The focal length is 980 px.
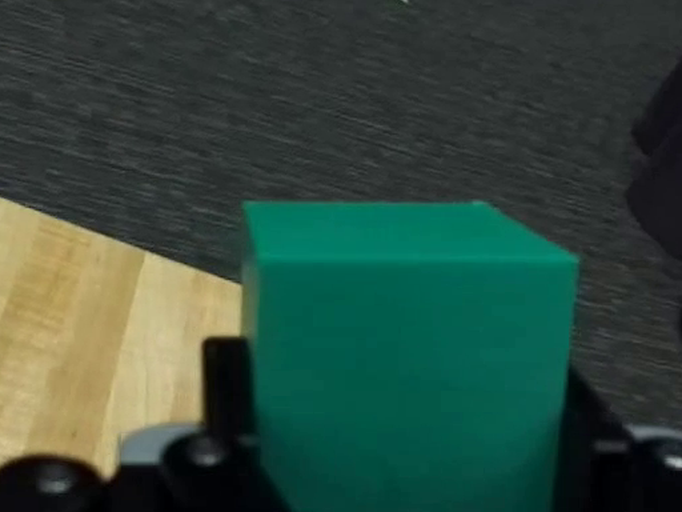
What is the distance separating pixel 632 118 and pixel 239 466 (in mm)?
3465

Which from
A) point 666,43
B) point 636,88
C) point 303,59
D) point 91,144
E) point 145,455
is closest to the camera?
point 145,455

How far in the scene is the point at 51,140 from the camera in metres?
1.952

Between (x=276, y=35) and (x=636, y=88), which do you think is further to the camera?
(x=636, y=88)

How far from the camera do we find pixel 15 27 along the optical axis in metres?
2.197

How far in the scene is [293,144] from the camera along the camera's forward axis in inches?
92.68

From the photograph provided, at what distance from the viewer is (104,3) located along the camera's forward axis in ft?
8.087

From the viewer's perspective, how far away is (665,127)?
317.9cm

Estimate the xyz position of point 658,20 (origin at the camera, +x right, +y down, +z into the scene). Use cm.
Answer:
(131.4, -98.5, 437.9)

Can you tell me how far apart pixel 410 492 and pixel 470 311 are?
2.9 cm

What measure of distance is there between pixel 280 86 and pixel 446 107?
0.564 metres

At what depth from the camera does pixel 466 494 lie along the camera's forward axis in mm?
147

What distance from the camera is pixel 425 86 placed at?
9.570 feet

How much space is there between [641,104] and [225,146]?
1.874 metres

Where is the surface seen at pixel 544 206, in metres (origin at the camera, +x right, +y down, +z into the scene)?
(0.524, -0.129, 2.675)

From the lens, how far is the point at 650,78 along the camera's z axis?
3.813m

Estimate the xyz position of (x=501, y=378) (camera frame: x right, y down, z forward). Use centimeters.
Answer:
(2.3, 1.8, 14.4)

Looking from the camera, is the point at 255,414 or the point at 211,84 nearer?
the point at 255,414

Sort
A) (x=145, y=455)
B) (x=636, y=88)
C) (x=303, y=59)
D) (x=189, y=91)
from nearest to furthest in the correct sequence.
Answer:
(x=145, y=455), (x=189, y=91), (x=303, y=59), (x=636, y=88)

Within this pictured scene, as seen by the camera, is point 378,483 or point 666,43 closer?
point 378,483

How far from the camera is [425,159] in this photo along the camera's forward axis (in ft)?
8.468

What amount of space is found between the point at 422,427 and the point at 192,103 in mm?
2206

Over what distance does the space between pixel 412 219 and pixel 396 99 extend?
2640 millimetres
